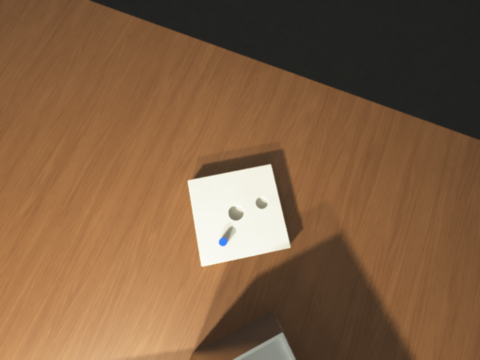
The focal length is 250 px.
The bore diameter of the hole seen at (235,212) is 21 millimeters.
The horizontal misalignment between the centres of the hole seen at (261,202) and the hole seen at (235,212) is 37 millimeters.
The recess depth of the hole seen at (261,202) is 7 millimeters.
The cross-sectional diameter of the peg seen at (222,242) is 11 millimeters.
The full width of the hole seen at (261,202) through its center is 17 millimeters.
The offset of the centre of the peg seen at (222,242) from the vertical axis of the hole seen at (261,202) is 71 millimeters.
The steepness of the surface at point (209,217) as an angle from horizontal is 0°.
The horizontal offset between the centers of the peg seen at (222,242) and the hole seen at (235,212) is 40 millimeters.
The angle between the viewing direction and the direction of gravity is 12°.
